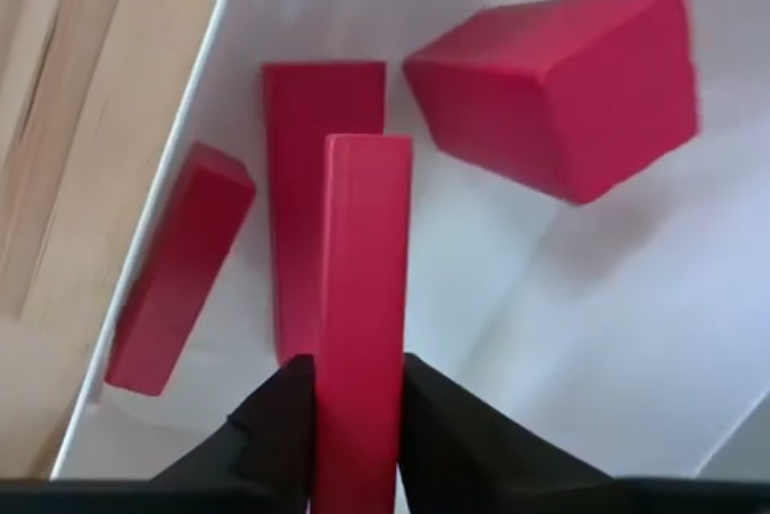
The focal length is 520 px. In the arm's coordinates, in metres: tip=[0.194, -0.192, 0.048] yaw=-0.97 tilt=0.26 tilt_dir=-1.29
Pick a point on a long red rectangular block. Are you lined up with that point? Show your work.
Long red rectangular block: at (363, 303)
Going straight down, the gripper lands at: (304, 288)
Offset right in the picture: about -0.005 m, ignoring height (the point only appears right of the landing spot because of the viewpoint)
Offset up in the picture: about 0.028 m, ignoring height (the point only appears below the landing spot because of the viewpoint)
Picture right, in the arm's axes = (cos(yaw), sin(yaw)) = (cos(-0.97), sin(-0.97)) = (0.565, -0.825)
Picture up, in the arm's axes = (-sin(yaw), cos(yaw)) = (0.825, 0.565)
Move = offset right * picture right + offset up * picture up = -0.005 * (0.565, -0.825) + 0.028 * (0.825, 0.565) = (0.020, 0.020) m
Goal = tip + move = (0.194, -0.192) + (0.020, 0.020) = (0.214, -0.172) m
Length of the move = sqrt(0.020^2 + 0.020^2) = 0.028 m
Lined up (within 0.02 m)? 0.028 >= 0.02, so no
